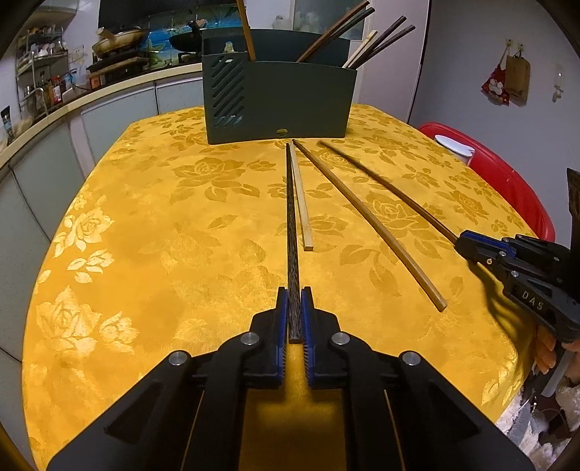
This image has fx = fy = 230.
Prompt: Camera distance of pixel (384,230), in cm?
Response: 17.7 cm

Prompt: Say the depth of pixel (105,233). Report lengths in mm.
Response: 158 mm

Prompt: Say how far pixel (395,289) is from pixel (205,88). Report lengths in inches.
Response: 11.7 in

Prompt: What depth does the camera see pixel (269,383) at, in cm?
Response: 6.0 cm

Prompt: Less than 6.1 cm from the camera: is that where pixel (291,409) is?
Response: Nope

